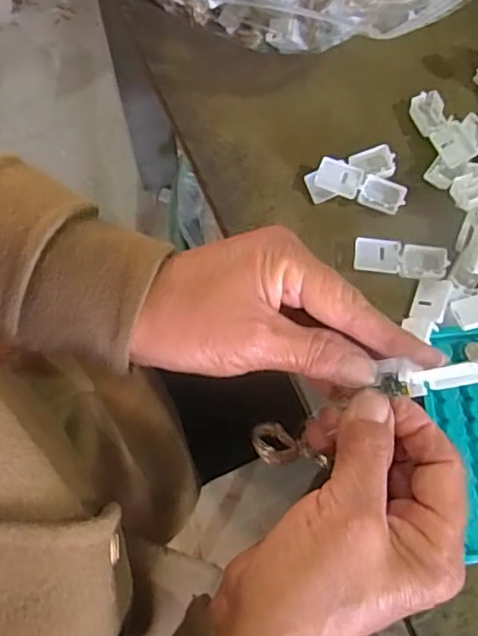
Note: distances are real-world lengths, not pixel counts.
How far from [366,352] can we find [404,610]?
0.102m

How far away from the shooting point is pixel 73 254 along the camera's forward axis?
9.66 inches

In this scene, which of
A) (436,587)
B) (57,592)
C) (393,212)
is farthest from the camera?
(393,212)

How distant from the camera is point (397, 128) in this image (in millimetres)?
390

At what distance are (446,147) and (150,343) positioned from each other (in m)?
0.242

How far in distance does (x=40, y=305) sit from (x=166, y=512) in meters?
0.194

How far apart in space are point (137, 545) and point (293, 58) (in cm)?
32.8

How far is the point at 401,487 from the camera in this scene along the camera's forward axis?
0.257 meters

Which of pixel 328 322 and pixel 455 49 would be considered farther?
pixel 455 49

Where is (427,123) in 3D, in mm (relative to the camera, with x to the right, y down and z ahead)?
(120, -124, 383)

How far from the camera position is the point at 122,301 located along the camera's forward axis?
23.8 cm

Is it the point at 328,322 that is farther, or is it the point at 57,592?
the point at 328,322

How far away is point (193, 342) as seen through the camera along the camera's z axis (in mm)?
240

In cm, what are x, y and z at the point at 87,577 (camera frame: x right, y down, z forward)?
(-5.5, 9.4, 20.8)

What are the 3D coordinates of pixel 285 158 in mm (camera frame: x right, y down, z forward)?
(29, -102, 377)

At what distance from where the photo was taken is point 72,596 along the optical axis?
0.663ft

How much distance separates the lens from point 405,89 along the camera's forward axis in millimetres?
390

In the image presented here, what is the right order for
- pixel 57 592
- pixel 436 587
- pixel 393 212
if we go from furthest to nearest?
1. pixel 393 212
2. pixel 436 587
3. pixel 57 592

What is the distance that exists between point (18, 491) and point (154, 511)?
0.192 metres

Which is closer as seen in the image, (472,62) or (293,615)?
(293,615)

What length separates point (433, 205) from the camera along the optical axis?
14.79 inches

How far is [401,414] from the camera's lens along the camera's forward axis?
0.832 ft

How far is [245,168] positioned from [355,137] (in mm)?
74
